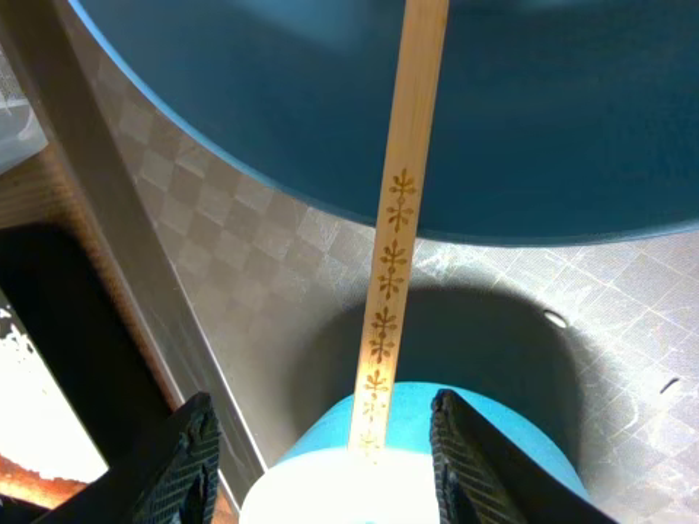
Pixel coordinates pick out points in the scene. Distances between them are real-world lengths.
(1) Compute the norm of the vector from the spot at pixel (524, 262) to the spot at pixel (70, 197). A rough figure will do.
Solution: Somewhere around 0.17 m.
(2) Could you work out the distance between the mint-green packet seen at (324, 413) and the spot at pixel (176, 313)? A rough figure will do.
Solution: I don't see any mint-green packet in this image.
